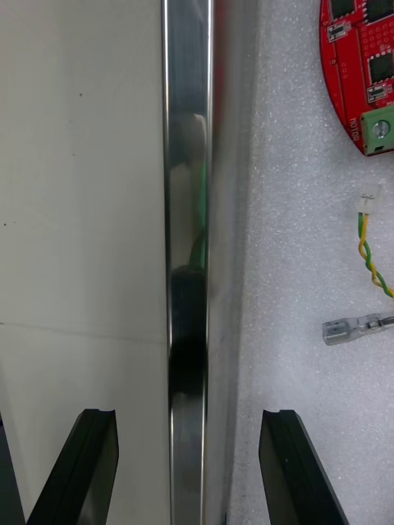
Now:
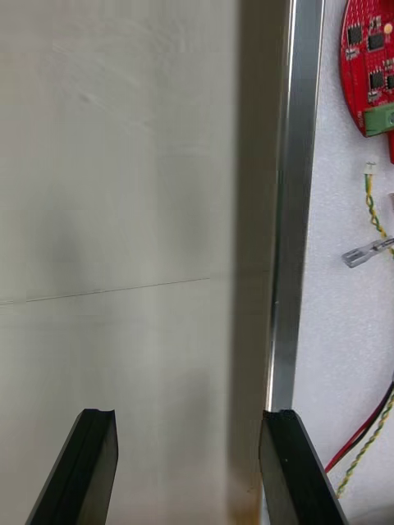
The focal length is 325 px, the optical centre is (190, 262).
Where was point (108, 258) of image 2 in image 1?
out of view
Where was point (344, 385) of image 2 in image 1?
out of view
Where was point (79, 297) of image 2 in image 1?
out of view
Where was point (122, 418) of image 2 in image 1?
out of view
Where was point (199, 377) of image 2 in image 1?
out of view
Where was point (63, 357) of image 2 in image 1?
out of view
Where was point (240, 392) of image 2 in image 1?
out of view
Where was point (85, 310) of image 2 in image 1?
out of view
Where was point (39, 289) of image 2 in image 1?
out of view
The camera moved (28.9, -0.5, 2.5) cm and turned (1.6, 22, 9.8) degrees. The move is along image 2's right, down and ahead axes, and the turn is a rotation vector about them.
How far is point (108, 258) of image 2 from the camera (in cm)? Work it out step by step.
Match in image 1: out of view, so can't triangulate
Depth by eye ≈ 14.2 cm
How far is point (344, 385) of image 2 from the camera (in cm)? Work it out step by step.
Match in image 1: out of view, so can't triangulate
Depth by eye ≈ 19.1 cm
